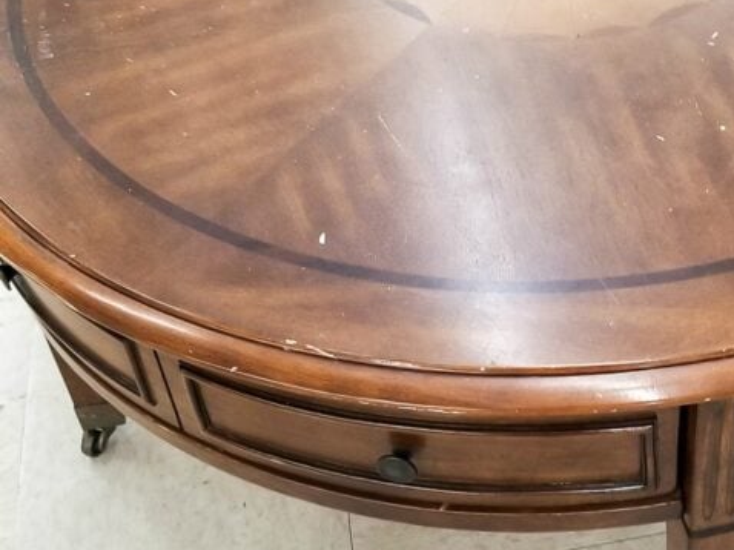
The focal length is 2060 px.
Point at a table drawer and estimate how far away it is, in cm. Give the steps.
Location: (429, 447)
Edges: (180, 415), (673, 475)
Span in pixels = sqrt((673 - 180)**2 + (475 - 415)**2) = 497 px
Actual span ~ 34.9 cm
Depth = focal length * actual span / span in pixels = 2060 * 34.9 / 497 = 144.7 cm
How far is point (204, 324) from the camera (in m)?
1.371
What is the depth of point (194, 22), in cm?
157.2
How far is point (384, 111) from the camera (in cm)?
149.7
